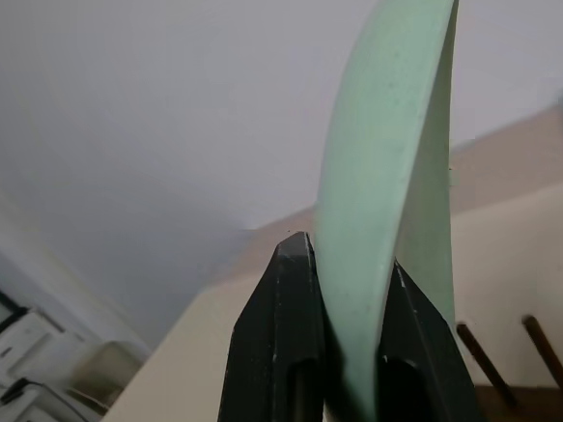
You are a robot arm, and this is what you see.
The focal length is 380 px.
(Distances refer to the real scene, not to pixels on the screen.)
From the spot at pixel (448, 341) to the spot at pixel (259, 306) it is 1.3 in.
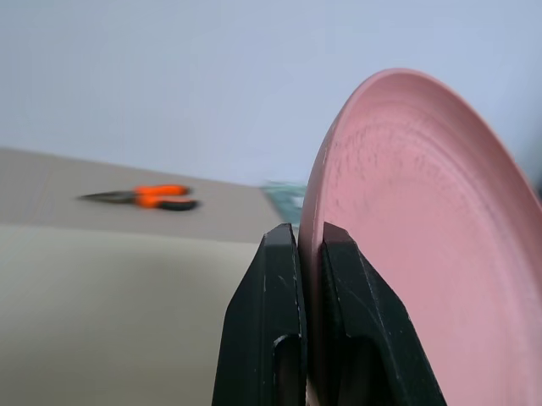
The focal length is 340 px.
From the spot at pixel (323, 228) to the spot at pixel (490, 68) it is 37.5 in.
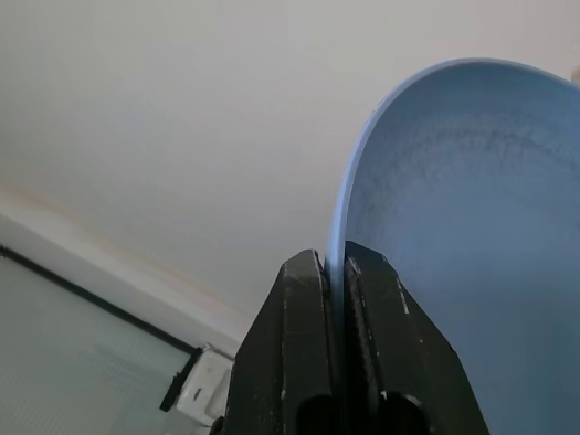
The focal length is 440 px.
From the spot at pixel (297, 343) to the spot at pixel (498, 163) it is 4.9 in.
